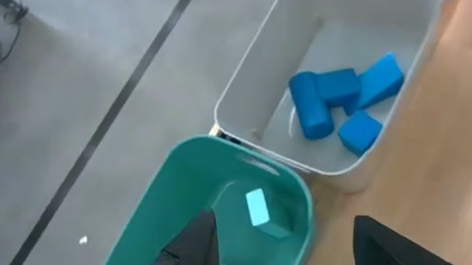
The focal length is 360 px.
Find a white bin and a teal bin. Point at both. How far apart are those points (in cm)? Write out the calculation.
White bin: pixel (337, 22), depth ≈ 39.0 cm
Teal bin: pixel (208, 175), depth ≈ 36.1 cm
Gap across the image ≈ 21.2 cm
Depth gap = 39.0 - 36.1 = 2.9 cm
Distance = √(gap across the image² + depth gap²) = √(21.2² + 2.9²) = 21.4 cm
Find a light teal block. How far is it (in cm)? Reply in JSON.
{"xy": [268, 214], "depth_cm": 28.6}
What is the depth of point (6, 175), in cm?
190.4
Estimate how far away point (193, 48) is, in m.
1.72
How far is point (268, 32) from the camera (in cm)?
33.5
